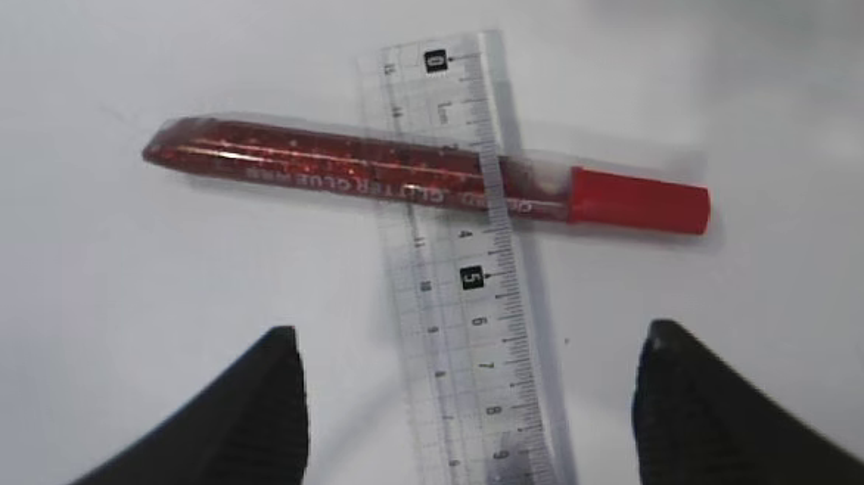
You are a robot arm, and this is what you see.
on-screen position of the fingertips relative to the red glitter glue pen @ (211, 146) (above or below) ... below
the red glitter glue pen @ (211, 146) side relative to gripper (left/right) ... left
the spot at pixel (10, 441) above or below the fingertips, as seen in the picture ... below
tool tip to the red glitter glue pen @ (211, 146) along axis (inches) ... 2.3
